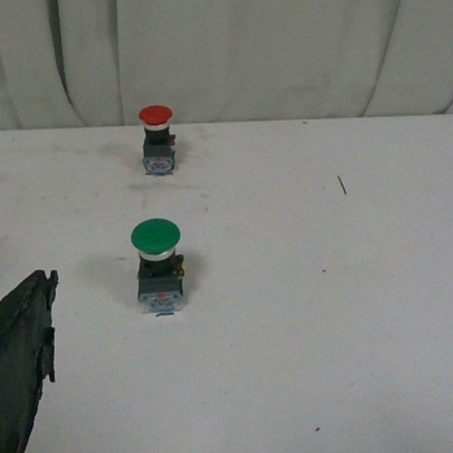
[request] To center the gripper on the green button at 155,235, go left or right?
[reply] left
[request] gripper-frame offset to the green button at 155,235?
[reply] 4.5 cm to the left / 18.5 cm down / 24.2 cm forward
